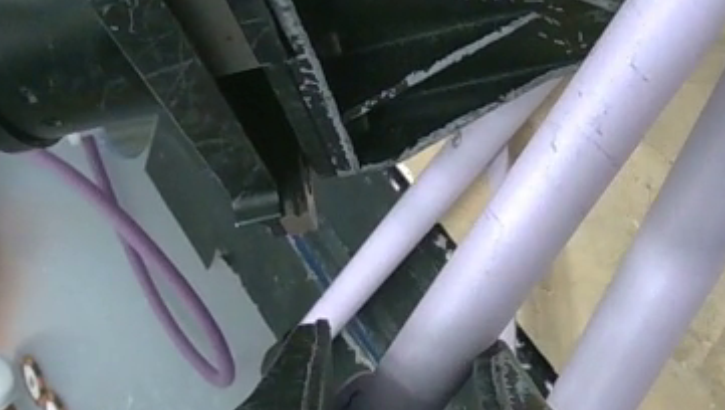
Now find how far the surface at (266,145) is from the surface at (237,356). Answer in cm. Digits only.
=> 24.7
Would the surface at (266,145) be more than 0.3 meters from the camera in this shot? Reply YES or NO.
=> NO.
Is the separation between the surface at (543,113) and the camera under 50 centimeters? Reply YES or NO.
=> YES.
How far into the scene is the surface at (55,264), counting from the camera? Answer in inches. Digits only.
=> 22.4
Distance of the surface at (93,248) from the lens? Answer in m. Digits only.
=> 0.509
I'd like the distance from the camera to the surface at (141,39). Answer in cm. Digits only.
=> 13.5
